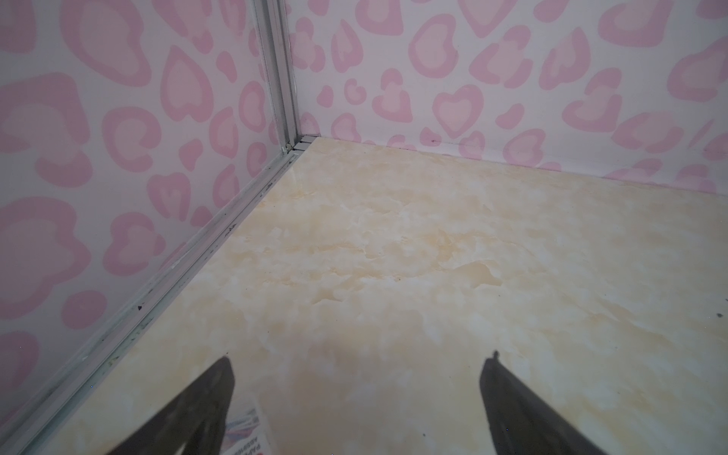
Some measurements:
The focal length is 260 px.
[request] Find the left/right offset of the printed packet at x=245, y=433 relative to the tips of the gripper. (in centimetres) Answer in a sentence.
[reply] To line the gripper up with the printed packet at x=245, y=433, it needs to move 6.1 centimetres left.
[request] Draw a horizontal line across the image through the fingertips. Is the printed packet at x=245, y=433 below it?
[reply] Yes.
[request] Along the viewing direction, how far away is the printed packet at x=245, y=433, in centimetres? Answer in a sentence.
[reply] The printed packet at x=245, y=433 has a depth from the camera of 14.3 centimetres.
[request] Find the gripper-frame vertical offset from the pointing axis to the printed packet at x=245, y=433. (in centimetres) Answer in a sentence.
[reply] Viewed through the wrist-mounted camera, the printed packet at x=245, y=433 is displaced vertically from the gripper's boresight by 7.3 centimetres down.
